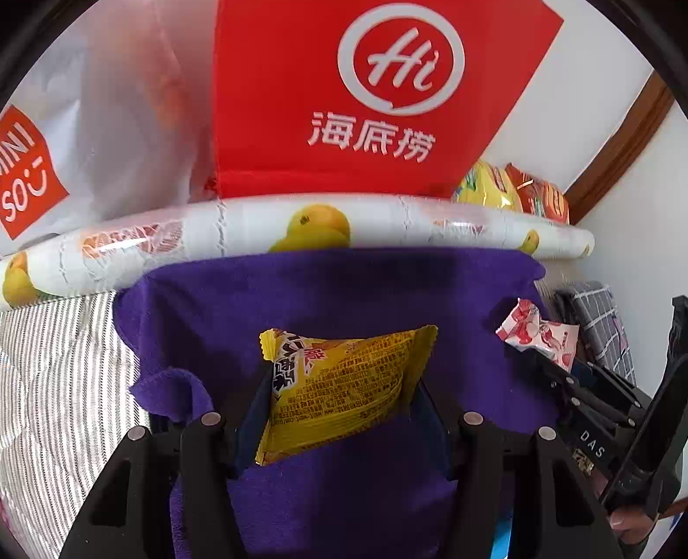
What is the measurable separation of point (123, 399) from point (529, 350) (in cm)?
29.0

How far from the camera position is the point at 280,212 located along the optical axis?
154 millimetres

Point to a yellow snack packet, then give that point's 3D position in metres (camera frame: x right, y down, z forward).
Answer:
[342,388], at (-0.001, 0.039, 0.091)

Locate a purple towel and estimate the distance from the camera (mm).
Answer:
[302,296], 176 mm

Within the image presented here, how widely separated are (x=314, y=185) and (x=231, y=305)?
0.361ft

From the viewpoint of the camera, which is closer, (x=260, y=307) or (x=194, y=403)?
(x=194, y=403)

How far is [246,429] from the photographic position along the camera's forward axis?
6.7 cm

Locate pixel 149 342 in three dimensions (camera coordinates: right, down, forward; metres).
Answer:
(-0.103, 0.031, 0.111)

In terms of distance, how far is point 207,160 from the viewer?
19.4 cm

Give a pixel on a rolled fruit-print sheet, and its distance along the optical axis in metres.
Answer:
[302,226], 0.158 metres

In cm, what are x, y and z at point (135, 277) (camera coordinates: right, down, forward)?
(-12.9, -0.3, 13.0)

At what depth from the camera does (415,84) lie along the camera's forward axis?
5.38 inches

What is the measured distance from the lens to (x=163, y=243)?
5.10 inches

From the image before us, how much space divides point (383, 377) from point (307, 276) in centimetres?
9.8

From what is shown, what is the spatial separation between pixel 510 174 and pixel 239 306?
447mm

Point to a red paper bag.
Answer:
(359, 95)

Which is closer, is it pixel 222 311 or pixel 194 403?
pixel 194 403

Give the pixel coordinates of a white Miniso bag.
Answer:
(49, 169)

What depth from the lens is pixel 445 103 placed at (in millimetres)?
152

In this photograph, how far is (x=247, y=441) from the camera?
2.60 inches

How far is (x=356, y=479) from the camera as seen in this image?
0.128 meters

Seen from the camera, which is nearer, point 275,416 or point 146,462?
point 146,462
